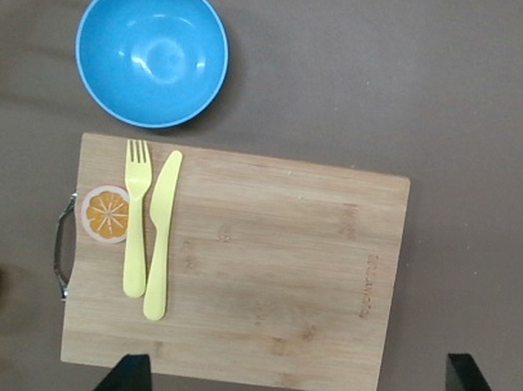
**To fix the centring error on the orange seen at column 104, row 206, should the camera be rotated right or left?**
Left.

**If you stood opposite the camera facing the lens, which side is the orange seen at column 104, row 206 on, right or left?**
Right.

